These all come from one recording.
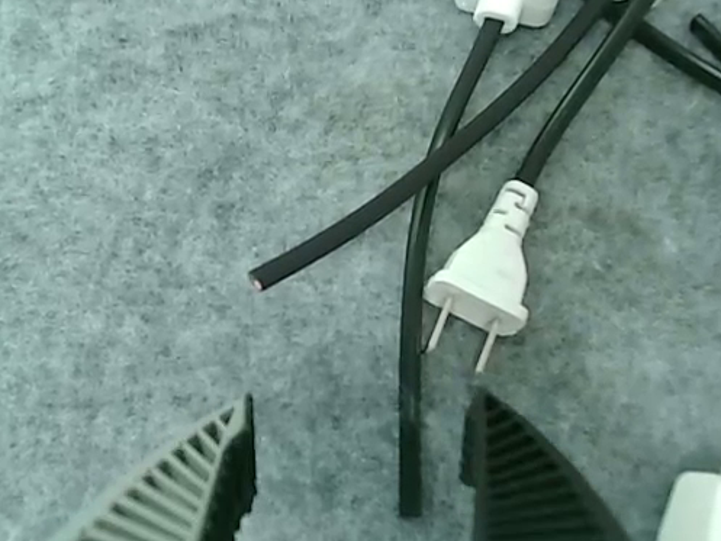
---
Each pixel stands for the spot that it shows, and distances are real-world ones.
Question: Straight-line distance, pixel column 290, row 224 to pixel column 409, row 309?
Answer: approx. 3.2 centimeters

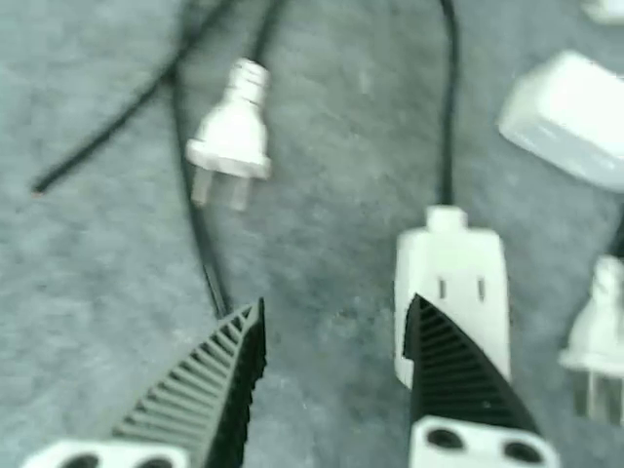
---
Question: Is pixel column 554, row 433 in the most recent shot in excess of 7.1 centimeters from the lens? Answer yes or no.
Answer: yes

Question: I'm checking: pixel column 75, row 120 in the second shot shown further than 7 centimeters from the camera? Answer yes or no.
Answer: yes

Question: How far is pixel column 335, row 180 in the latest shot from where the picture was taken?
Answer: approx. 13.2 centimeters

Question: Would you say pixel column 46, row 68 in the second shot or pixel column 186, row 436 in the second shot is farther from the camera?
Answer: pixel column 46, row 68 in the second shot

